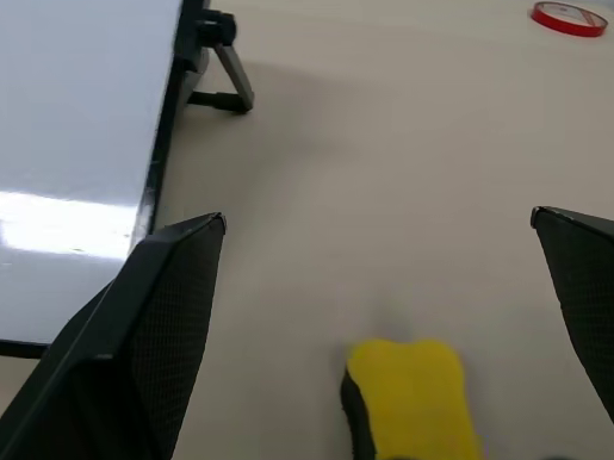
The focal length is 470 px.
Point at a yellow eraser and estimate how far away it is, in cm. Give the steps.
Position in the image: (414, 398)
Endpoints: (342, 406), (467, 406)
Apparent size = 467 - 342 = 125 px
Physical size: about 4.1 cm
Distance = focal length * physical size / apparent size = 470 * 4.1 / 125 = 15.4 cm
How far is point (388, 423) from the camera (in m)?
0.145
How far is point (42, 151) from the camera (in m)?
0.164
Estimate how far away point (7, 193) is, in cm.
15.9
